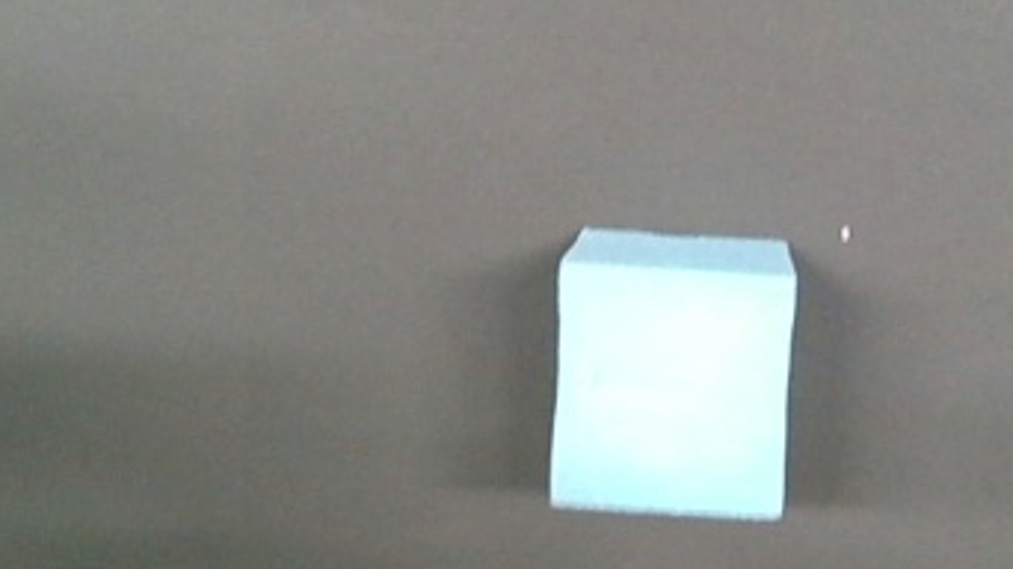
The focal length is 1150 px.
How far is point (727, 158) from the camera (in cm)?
33.0
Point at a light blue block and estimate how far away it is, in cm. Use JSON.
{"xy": [673, 324], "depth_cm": 27.9}
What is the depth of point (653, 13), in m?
0.323
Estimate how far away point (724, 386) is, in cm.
28.2
